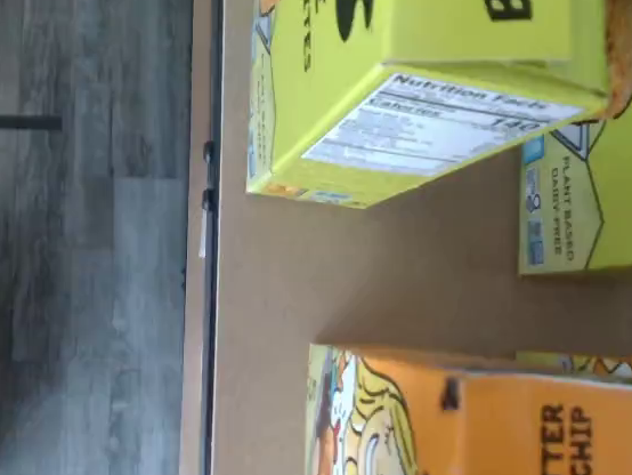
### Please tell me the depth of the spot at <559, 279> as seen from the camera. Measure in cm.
27.9 cm

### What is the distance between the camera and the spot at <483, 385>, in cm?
12.1 cm

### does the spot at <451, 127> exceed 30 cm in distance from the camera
no

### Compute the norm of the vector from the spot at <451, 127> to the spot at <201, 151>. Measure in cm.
79.1 cm

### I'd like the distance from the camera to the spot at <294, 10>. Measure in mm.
193 mm

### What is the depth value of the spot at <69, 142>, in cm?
95.9 cm

